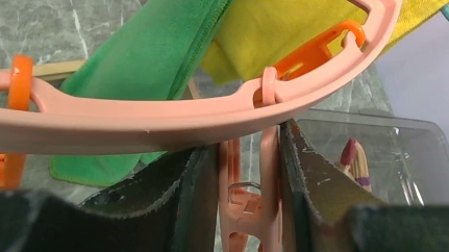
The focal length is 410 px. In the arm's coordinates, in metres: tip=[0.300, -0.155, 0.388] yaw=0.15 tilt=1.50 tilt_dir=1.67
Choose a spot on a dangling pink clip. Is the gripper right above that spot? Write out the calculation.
Dangling pink clip: at (255, 213)
Spot straight below the gripper: (253, 124)
Gap right in the picture ≈ 0.003 m
Gap up in the picture ≈ -0.032 m
Picture right, in the arm's axes = (cos(yaw), sin(yaw)) = (cos(0.15), sin(0.15)) = (0.989, 0.149)
Picture up, in the arm's axes = (-sin(yaw), cos(yaw)) = (-0.149, 0.989)
Move = gap right · picture right + gap up · picture up = 0.003 · (0.989, 0.149) + (-0.032) · (-0.149, 0.989) = (0.008, -0.031) m
Target = tip + move = (0.300, -0.155) + (0.008, -0.031) = (0.308, -0.186) m
Length of the move = √(0.008² + (-0.031)²) = 0.032 m
Lined up (within 0.02 m)? 0.032 ≥ 0.02, so no
